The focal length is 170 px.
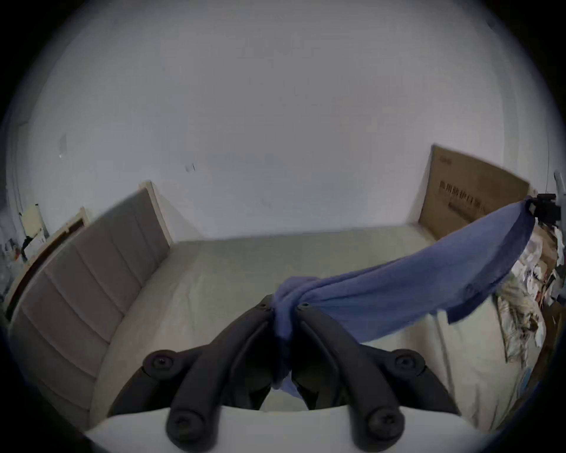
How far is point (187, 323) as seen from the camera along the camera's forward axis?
1.335 feet

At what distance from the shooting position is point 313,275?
1.858 feet

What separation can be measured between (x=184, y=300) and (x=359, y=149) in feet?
3.027

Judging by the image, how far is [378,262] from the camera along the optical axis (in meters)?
0.581

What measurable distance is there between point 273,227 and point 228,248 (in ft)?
0.773

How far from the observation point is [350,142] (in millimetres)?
626

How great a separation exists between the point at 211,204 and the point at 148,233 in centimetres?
35.1

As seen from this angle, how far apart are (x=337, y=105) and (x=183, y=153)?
69.5cm

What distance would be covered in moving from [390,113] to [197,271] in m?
1.101

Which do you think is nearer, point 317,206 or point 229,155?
point 229,155

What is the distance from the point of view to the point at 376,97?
20.22 inches

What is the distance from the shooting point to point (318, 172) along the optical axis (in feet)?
2.280

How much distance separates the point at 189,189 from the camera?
2.322 ft

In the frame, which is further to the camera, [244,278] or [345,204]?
[345,204]

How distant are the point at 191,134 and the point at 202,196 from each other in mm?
296

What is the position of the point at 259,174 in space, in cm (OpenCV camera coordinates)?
(-10.2, -22.7, 69.2)

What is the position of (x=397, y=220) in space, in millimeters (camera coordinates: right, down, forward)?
(660, -41, 821)

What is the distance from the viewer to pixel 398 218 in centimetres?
81.6

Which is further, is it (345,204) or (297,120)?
(345,204)

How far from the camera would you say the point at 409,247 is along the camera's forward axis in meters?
0.631

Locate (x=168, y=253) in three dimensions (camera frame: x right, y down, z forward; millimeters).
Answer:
(-603, 138, 742)
